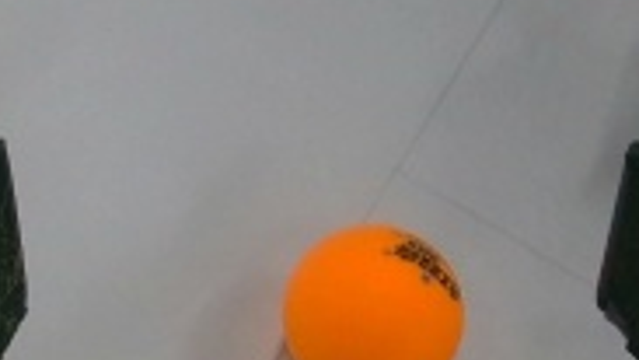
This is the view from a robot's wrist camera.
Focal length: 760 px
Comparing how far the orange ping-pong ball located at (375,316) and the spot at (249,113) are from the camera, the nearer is the orange ping-pong ball located at (375,316).
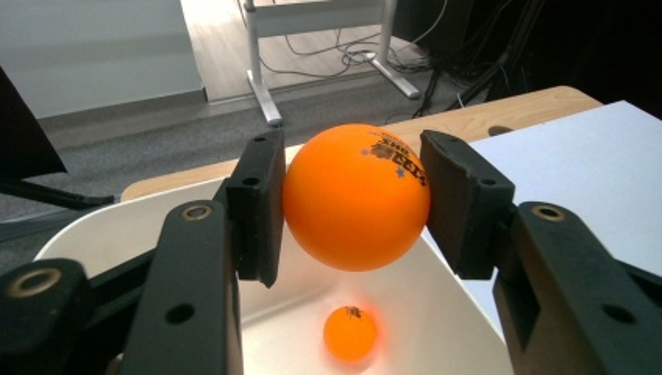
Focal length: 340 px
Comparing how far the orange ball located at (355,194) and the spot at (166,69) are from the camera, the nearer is the orange ball located at (355,194).
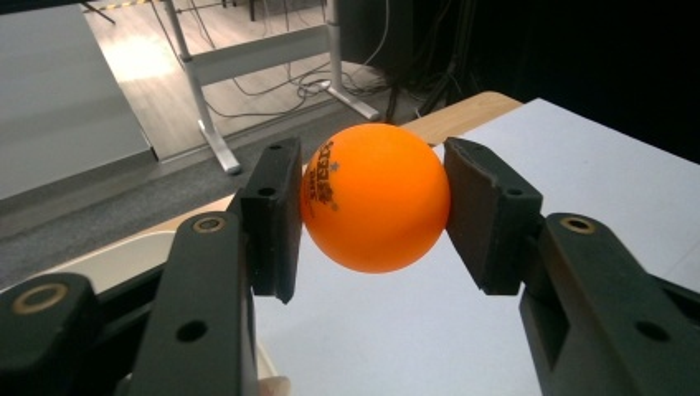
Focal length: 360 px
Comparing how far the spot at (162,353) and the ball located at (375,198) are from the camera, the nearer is the spot at (162,353).
